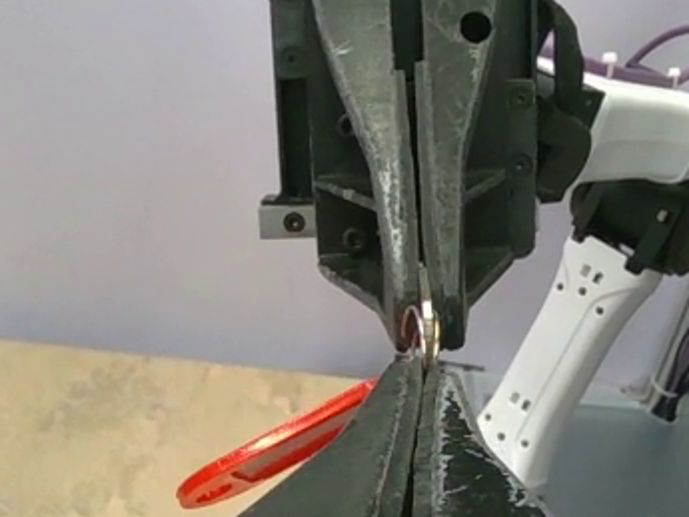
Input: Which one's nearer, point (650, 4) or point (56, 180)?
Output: point (650, 4)
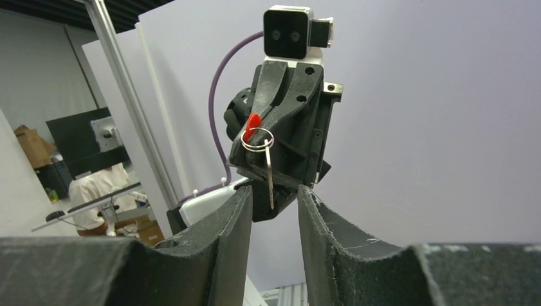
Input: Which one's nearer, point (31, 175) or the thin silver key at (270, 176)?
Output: thin silver key at (270, 176)
